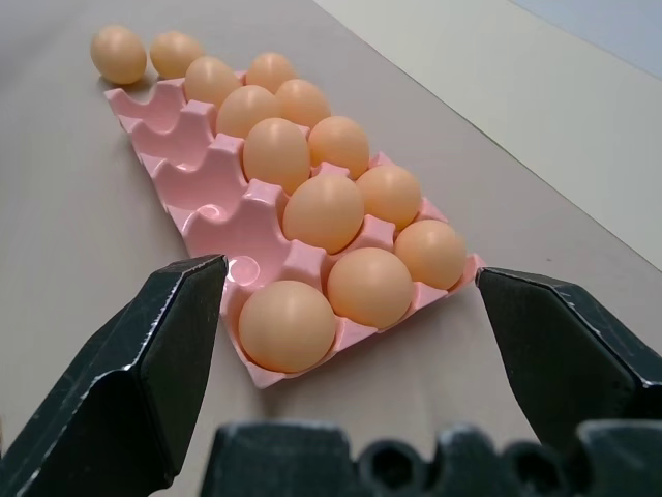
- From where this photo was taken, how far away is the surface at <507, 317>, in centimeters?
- approximately 8.9 centimeters
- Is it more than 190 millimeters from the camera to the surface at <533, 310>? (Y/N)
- N
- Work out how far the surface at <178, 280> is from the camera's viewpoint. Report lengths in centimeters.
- approximately 7.3 centimeters
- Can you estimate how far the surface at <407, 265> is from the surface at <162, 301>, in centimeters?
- approximately 15.2 centimeters
